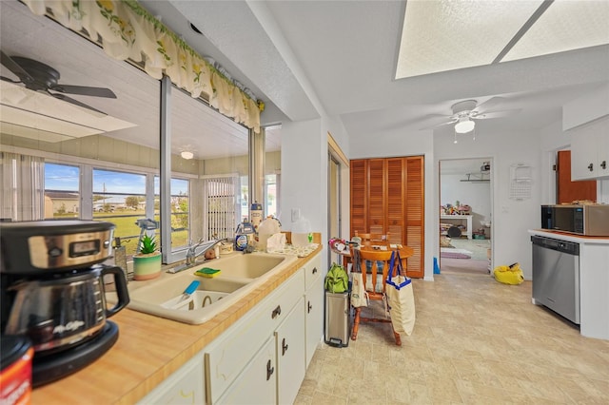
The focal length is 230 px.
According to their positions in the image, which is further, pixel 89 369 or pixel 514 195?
pixel 514 195

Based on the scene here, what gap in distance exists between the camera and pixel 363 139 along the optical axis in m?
3.93

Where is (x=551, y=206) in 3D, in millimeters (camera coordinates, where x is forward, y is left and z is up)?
(2701, -2912, -50)

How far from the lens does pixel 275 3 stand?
1054 millimetres

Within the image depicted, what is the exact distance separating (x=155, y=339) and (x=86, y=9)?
4.17 feet

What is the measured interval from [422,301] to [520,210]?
8.21ft

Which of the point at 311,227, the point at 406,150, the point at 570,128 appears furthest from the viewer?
the point at 406,150

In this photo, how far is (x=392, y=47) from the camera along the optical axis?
1.32 meters

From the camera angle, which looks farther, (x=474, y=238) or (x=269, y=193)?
(x=474, y=238)

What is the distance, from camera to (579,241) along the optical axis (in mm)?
2199

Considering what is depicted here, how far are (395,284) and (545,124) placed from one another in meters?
3.63

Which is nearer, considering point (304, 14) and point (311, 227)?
point (304, 14)

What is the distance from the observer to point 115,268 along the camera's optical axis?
61 centimetres

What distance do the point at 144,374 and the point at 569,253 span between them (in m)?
3.52

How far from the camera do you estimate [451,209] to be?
8.19 m

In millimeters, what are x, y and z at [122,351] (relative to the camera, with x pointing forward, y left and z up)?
(599, 477, -389)

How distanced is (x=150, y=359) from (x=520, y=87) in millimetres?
2702

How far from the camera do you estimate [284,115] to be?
219 cm

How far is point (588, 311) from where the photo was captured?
2.15 meters

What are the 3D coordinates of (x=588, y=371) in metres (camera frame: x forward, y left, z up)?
(1.69, -2.10, -1.25)

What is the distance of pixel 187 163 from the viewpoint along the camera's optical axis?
1900mm

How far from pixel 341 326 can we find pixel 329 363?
0.30 m

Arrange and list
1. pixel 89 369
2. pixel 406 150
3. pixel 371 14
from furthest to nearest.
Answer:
pixel 406 150, pixel 371 14, pixel 89 369
